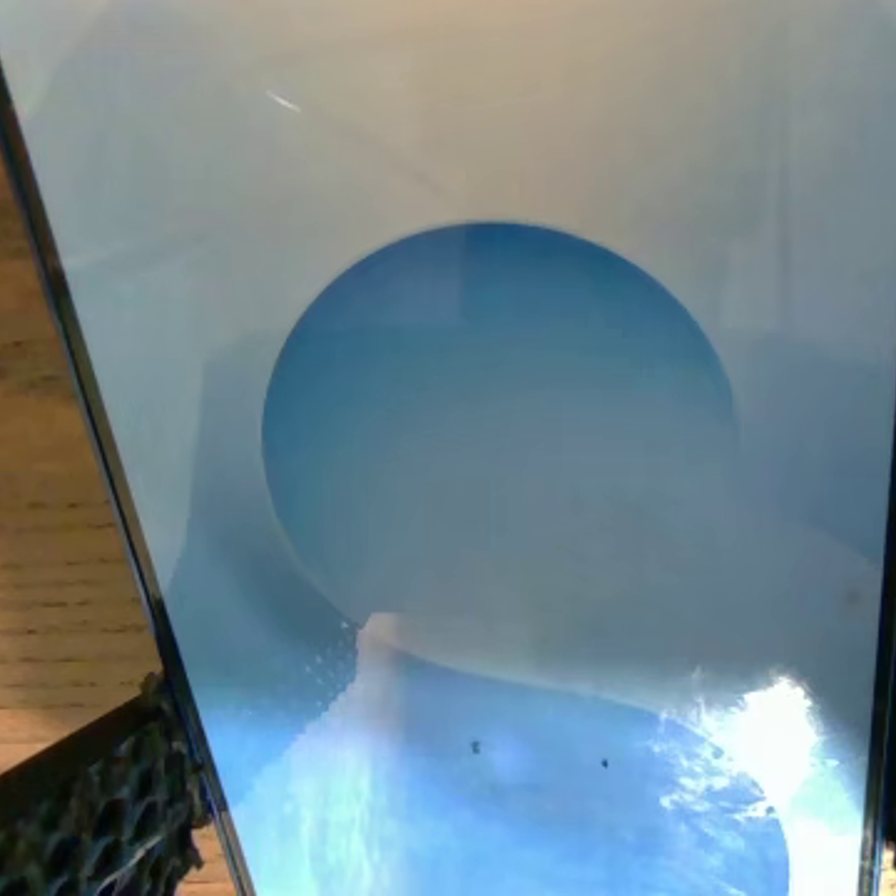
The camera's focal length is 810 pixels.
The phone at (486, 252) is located 5.6 cm from the end effector's fingertips.
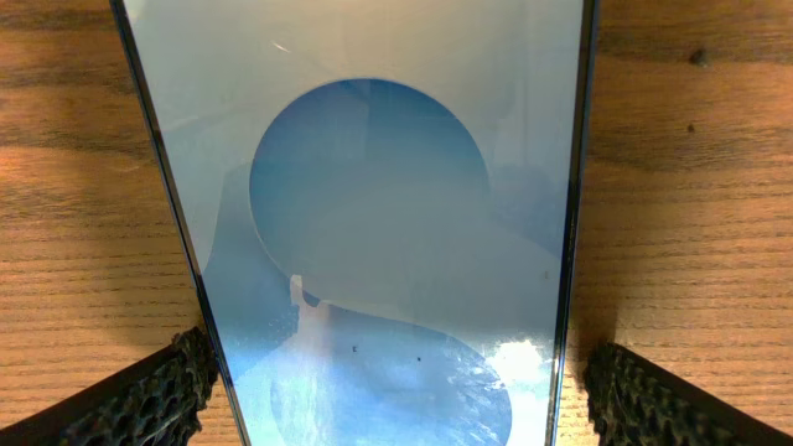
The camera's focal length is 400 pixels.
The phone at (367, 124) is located 5.7 cm from the end effector's fingertips.
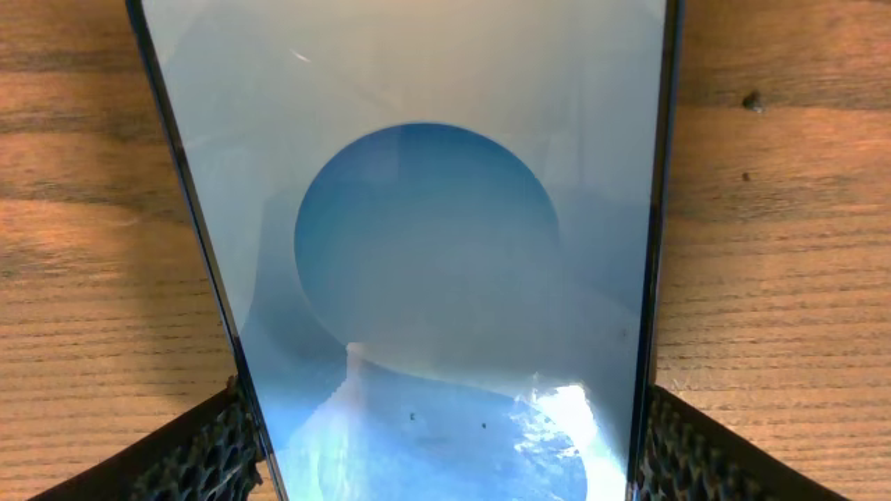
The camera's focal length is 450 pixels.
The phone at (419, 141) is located 5.6 cm from the end effector's fingertips.
